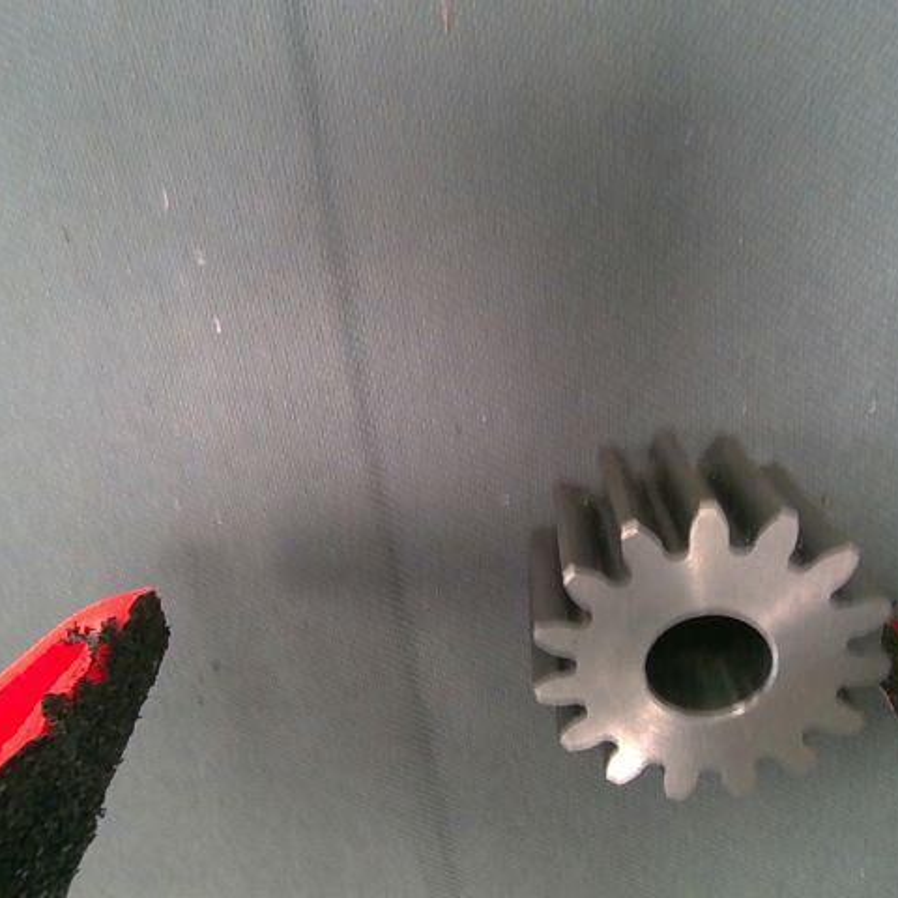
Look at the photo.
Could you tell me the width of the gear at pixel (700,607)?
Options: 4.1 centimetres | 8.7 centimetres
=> 4.1 centimetres
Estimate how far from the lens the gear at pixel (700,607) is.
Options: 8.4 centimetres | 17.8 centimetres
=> 8.4 centimetres
